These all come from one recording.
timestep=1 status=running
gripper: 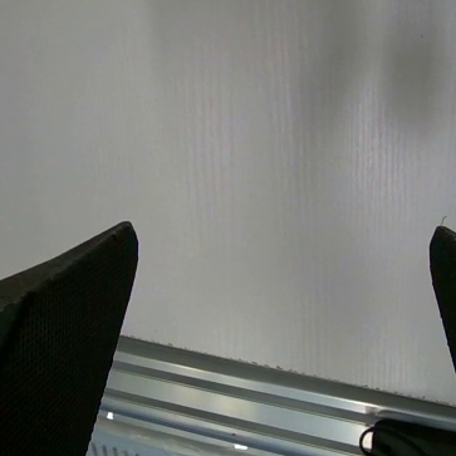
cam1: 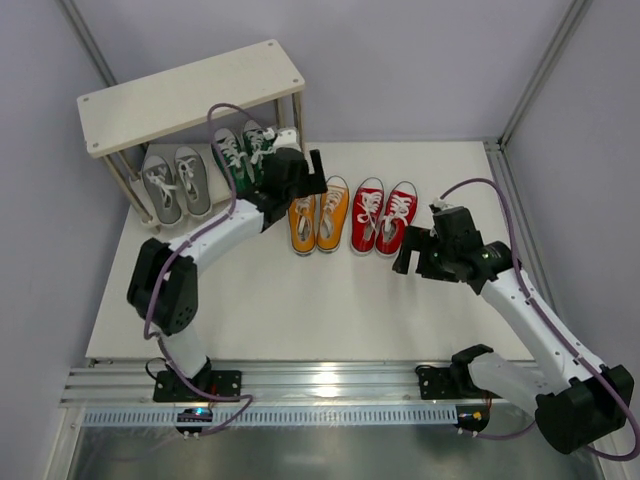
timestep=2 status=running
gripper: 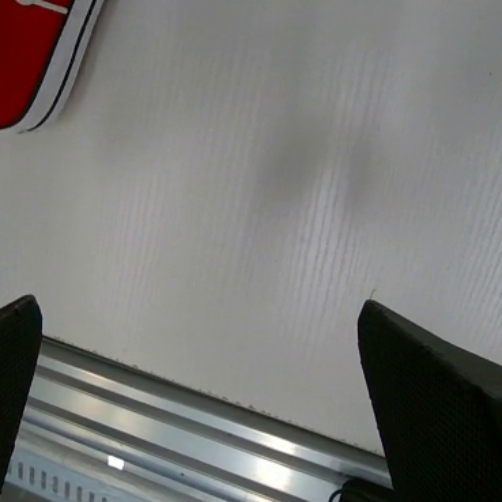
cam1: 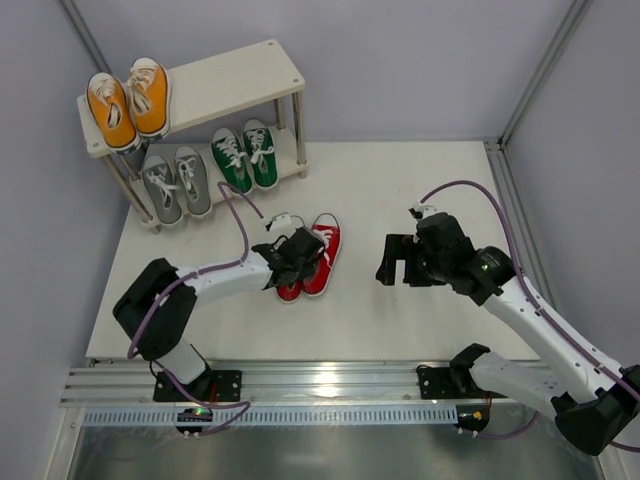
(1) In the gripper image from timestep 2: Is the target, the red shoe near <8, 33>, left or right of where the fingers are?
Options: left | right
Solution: left
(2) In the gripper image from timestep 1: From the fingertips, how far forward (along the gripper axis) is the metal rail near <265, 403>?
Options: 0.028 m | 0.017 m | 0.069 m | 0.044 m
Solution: 0.017 m
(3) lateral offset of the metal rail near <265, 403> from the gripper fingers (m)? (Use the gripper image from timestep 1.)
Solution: Left: 0.015 m.
